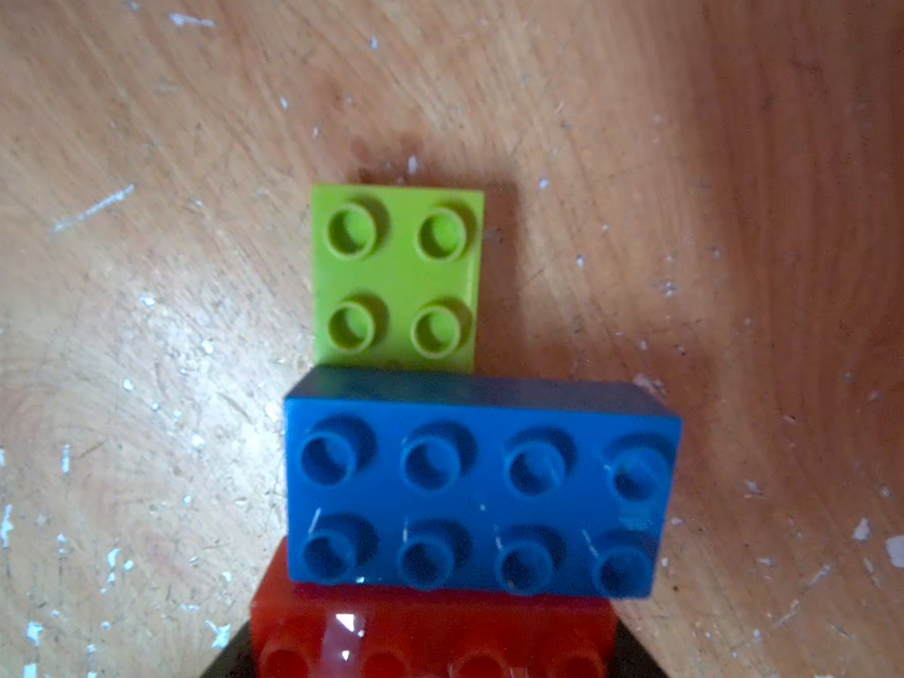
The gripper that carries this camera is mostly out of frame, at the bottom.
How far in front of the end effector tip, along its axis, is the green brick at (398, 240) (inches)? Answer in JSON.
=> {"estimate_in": 1}
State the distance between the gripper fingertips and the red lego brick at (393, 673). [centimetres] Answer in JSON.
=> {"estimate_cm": 2}
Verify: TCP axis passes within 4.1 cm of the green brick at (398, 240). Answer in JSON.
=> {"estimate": false}
